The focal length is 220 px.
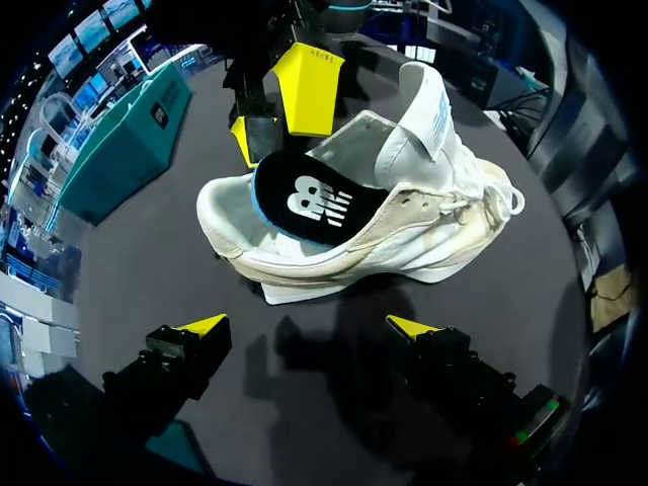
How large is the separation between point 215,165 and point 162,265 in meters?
0.165

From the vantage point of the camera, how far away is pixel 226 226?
109mm

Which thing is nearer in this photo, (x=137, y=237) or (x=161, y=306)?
(x=161, y=306)

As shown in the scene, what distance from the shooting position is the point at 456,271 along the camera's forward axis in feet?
0.582

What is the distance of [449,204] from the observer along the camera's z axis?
108mm

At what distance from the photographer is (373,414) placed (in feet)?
0.472

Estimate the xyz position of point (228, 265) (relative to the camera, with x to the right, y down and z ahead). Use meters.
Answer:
(-0.097, 0.025, 0.219)

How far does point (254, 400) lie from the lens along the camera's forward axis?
16.2cm

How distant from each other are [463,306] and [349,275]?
0.127 metres

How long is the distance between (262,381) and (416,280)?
0.576 ft

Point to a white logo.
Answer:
(304,197)

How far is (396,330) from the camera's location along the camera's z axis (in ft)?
0.291

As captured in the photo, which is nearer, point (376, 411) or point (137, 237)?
point (376, 411)

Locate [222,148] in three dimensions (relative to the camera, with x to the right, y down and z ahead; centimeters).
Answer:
(-15.3, -15.1, 29.7)

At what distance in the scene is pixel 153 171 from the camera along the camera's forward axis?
0.959ft

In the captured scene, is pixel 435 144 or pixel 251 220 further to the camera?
pixel 251 220

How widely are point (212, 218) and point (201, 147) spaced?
29.8 cm

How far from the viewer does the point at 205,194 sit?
10.5cm
